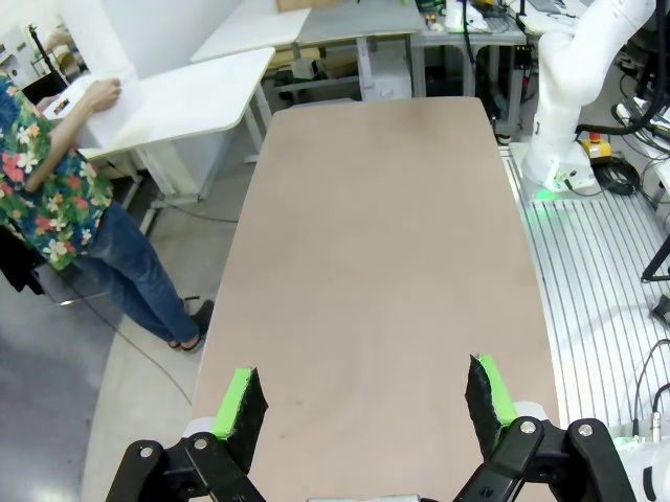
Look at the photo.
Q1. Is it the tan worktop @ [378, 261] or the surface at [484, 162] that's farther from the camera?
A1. The surface at [484, 162].

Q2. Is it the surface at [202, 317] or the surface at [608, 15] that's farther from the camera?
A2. The surface at [202, 317].

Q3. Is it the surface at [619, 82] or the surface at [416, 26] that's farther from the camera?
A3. The surface at [619, 82].

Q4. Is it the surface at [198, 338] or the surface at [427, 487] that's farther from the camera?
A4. The surface at [198, 338].

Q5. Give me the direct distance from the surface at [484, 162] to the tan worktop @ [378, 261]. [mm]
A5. ~366 mm.

